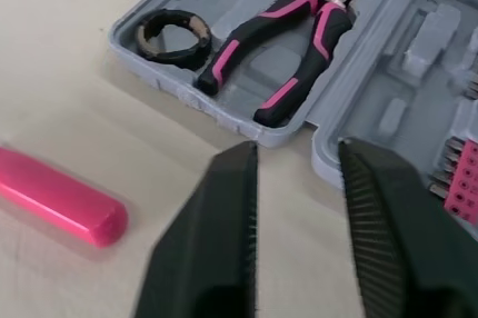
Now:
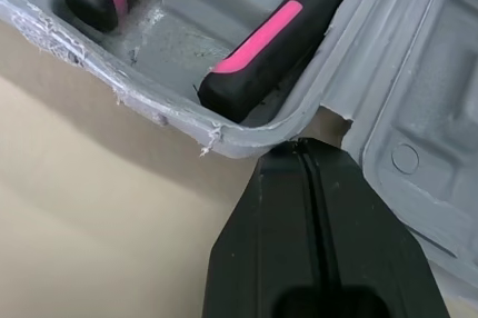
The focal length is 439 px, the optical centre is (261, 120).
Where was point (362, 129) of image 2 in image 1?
[322, 130]
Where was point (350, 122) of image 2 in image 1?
[317, 127]
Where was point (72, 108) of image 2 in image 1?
[195, 131]
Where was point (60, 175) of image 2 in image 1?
[191, 159]
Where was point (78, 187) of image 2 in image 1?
[199, 164]
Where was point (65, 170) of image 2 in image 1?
[193, 157]
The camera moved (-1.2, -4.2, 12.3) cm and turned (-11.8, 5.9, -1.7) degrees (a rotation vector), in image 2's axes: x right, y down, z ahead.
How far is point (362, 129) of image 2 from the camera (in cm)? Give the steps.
Same point in image 1: (322, 130)
Lens distortion: small
Corrected for the turn = (322, 130) rotated by (11.8, -5.9, 1.7) degrees = (278, 40)
Parallax in y = 40 − 129 = -89 px
Pixels from centre = 40 − 120 = -80 px
Depth = (focal length × move down − pixels from centre × move ahead) ÷ parallax = (439 × (-4.2) − (-80) × 12.3) ÷ (-89) = (-1843.8 − (-984)) ÷ (-89) = -859.8 ÷ (-89) = 9.7 cm
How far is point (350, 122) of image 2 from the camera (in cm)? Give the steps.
Same point in image 1: (317, 127)
Lens distortion: small
Corrected for the turn = (317, 127) rotated by (11.8, -5.9, 1.7) degrees = (273, 37)
Parallax in y = 37 − 122 = -85 px
Pixels from centre = 37 − 120 = -83 px
Depth = (focal length × move down − pixels from centre × move ahead) ÷ parallax = (439 × (-4.2) − (-83) × 12.3) ÷ (-85) = (-1843.8 − (-1020.9)) ÷ (-85) = -822.9 ÷ (-85) = 9.7 cm
